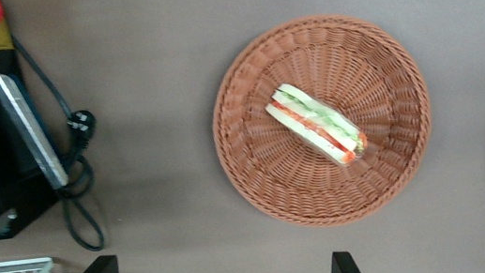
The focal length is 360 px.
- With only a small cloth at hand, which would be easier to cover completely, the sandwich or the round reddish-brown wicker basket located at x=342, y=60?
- the sandwich
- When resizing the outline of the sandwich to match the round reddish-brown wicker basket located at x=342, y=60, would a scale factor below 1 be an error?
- yes
